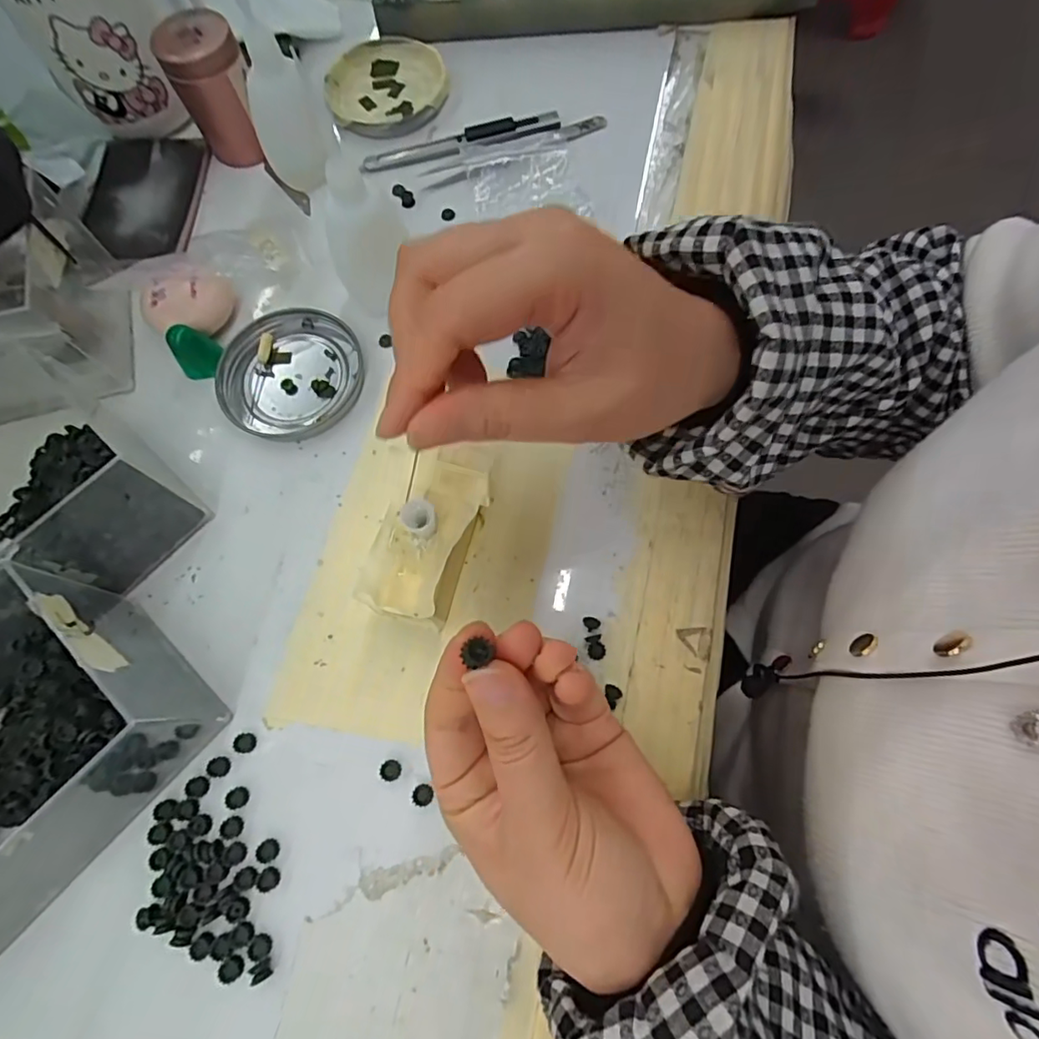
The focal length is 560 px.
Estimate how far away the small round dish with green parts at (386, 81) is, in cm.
37.7
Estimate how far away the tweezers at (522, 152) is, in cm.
35.3
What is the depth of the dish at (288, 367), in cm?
31.1
